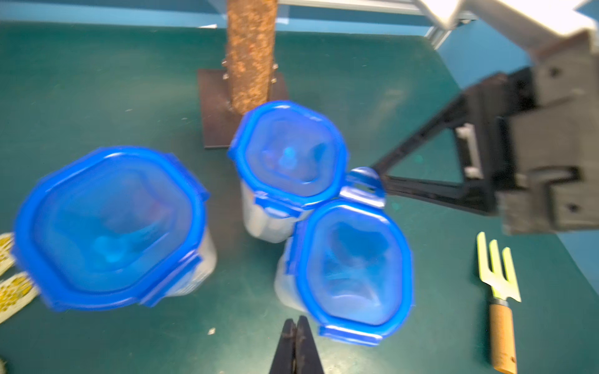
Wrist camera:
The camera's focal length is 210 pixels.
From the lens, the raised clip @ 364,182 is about 15.3 cm away.
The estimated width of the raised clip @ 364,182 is 2.9 cm.
